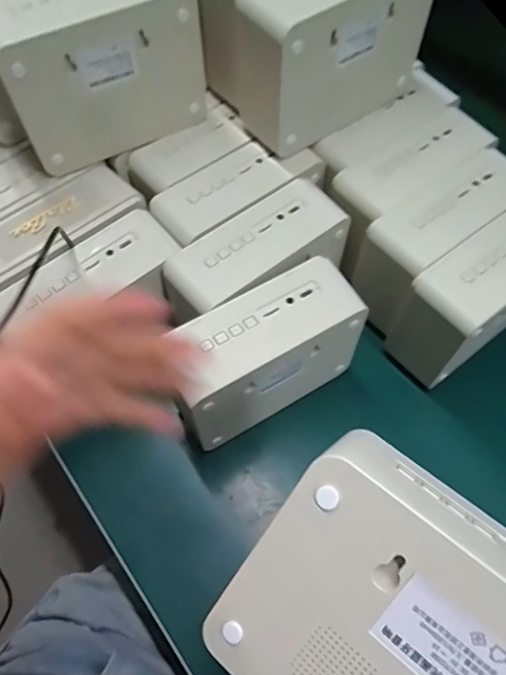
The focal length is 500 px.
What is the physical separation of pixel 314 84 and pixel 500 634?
34.4 cm

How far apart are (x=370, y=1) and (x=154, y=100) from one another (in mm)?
164

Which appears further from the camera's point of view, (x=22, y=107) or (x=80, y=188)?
(x=80, y=188)

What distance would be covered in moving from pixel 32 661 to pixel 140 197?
373 mm

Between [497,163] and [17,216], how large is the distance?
1.212 ft

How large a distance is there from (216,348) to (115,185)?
167 millimetres

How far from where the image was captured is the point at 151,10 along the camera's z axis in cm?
33.6

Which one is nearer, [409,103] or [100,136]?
[100,136]

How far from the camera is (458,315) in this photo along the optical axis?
1.093ft

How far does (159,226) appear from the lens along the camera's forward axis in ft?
1.223

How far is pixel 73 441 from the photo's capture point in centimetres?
37.1

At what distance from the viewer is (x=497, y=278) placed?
1.114 feet

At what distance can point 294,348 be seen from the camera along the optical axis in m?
0.322

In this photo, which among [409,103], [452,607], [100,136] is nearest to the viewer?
[452,607]

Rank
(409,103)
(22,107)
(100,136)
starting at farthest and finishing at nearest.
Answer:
1. (409,103)
2. (100,136)
3. (22,107)

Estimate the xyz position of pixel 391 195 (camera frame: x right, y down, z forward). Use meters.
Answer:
(0.105, -0.106, 0.382)

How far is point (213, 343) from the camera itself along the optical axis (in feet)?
1.053

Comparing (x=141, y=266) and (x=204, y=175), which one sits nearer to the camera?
(x=141, y=266)

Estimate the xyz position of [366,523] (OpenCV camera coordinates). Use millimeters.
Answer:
(40, 66, 173)

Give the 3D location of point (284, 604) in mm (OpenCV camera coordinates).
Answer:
(12, 102, 186)

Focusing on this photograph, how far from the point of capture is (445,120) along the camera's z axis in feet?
1.382

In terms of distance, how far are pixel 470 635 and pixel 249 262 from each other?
25.7 cm

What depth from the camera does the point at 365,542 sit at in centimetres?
17.3
